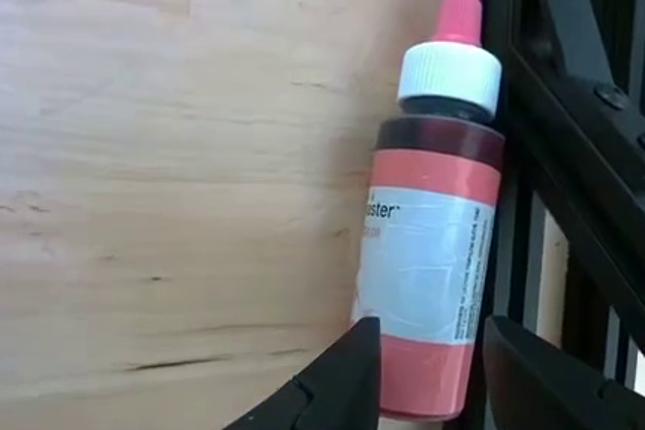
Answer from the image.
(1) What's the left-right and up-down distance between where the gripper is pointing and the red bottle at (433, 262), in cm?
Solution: left: 0.1cm; up: 1.2cm
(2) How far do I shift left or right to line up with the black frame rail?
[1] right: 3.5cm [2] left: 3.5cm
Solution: 1
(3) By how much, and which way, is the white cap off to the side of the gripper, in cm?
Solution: right: 0.4cm
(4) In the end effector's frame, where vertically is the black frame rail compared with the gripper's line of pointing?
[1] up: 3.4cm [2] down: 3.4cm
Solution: 1
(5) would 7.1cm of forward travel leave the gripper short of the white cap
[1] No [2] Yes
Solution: 1
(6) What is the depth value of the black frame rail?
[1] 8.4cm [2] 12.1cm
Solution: 2
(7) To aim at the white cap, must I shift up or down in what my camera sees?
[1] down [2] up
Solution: 2
